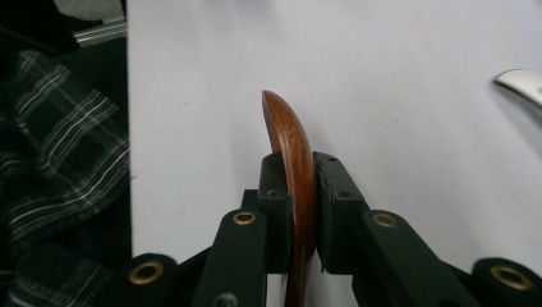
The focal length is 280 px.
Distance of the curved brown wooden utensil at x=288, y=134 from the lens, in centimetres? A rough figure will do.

9 centimetres.

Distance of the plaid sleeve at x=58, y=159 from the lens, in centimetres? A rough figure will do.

19 centimetres.

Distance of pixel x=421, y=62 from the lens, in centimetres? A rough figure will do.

15 centimetres.

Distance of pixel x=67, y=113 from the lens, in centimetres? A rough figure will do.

20 centimetres.

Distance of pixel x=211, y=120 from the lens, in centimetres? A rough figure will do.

14 centimetres.

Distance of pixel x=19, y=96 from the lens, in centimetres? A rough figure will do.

21 centimetres.

